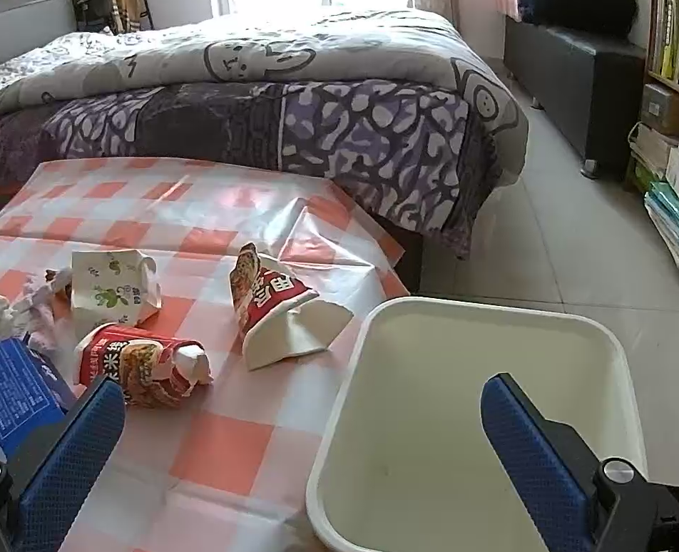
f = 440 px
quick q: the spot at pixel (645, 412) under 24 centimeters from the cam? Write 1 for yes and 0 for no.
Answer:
0
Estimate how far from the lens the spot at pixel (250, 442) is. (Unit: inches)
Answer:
approx. 10.9 inches
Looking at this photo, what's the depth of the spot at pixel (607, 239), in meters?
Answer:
approx. 0.916 meters
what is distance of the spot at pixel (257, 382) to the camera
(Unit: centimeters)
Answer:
approx. 31.8 centimeters
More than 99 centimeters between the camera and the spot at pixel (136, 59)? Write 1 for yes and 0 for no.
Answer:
0
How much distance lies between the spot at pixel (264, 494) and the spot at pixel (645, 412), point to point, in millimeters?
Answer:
approx. 614 millimeters
